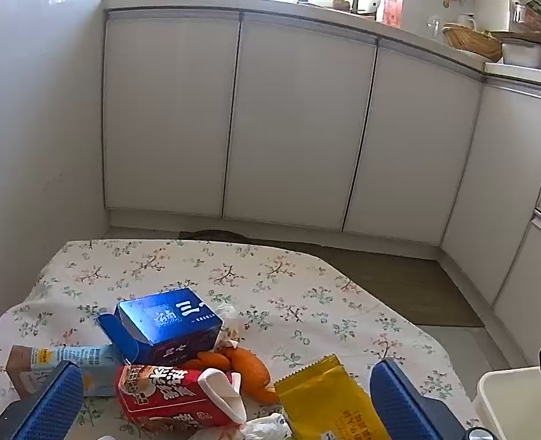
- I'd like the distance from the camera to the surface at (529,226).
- Close to 77.6 centimetres.
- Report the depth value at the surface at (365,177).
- Close to 112.1 centimetres.
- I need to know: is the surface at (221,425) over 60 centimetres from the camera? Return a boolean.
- False
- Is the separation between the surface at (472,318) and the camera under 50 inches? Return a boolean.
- True
